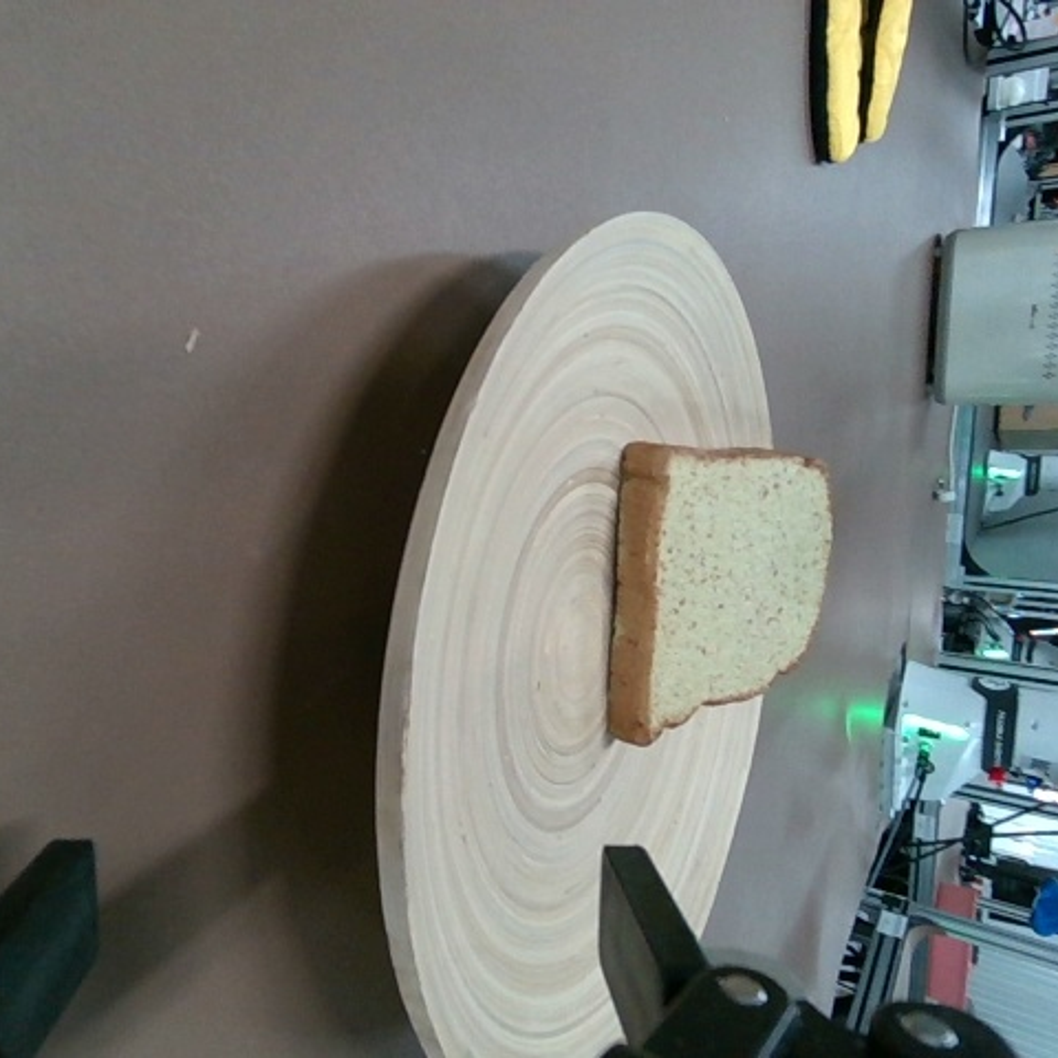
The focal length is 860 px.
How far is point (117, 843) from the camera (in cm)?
16.9
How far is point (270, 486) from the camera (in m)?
0.195
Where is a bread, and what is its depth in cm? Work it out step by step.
Pixel: (724, 530)
Opposite edges: (713, 704), (729, 451)
Size in pixels = √((729 − 713)² + (704 − 451)²) = 254 px
True size ≈ 10.6 cm
Distance from the camera = focal length × true size ÷ size in pixels = 860 × 10.6 ÷ 254 = 35.9 cm
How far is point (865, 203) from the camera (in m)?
0.760
